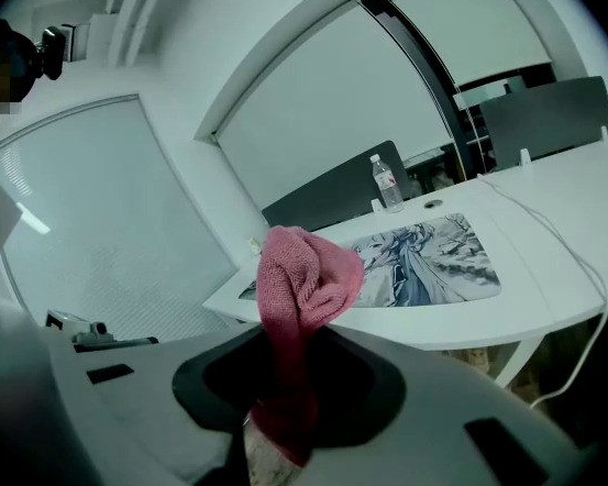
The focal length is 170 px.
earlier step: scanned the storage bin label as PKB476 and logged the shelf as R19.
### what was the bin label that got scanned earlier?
the bin label scanned earlier was PKB476.

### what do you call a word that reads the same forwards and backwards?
a word that reads the same both ways is called a palindrome.

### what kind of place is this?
an office-like room with a white desk

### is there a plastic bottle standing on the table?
yes, there is

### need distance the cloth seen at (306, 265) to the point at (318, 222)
Straight-line distance, the cloth seen at (306, 265) to the point at (318, 222): 79.1cm.

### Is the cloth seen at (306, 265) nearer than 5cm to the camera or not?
No

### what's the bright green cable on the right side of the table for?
the cable on the right is white, not green, and i can't tell what it's for.

